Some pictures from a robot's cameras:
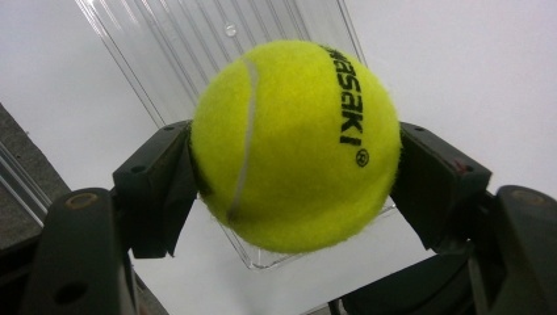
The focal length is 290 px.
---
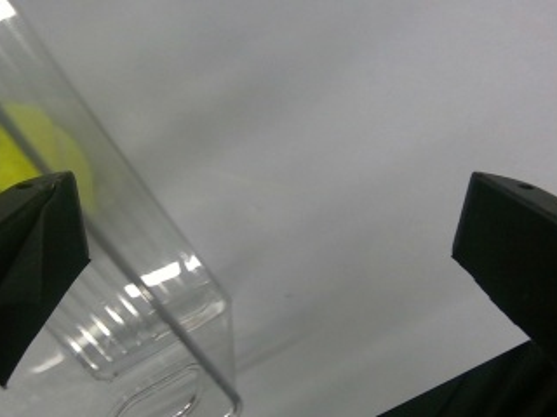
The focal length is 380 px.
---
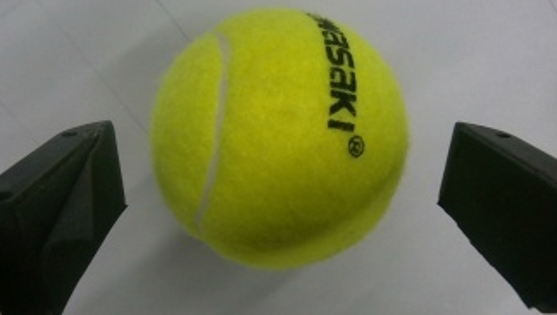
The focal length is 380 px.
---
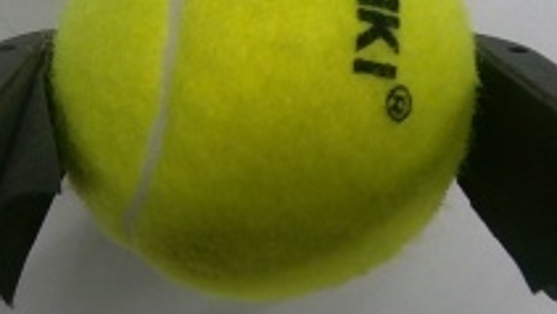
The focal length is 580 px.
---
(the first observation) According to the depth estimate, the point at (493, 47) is 21 cm from the camera.
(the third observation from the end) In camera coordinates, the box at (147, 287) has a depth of 20 cm.
